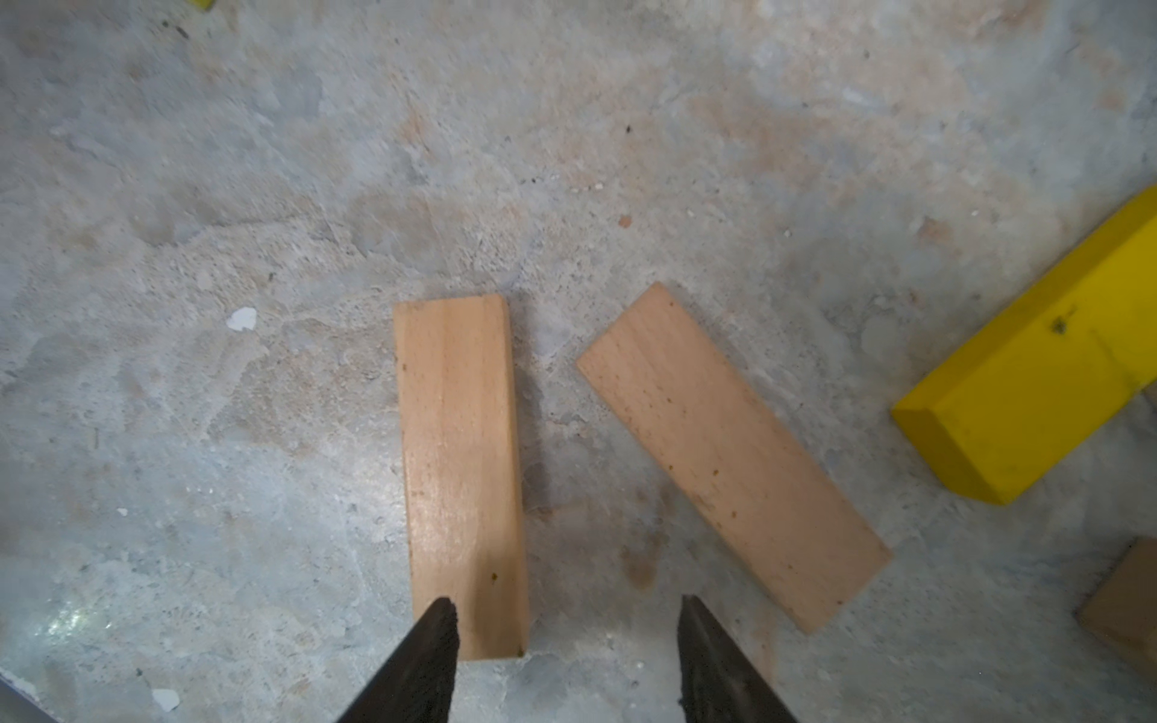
What's the actual width across the loose tan bar?
Answer:
~1.2 in
Camera-to-loose tan bar range?
Answer:
~4.2 in
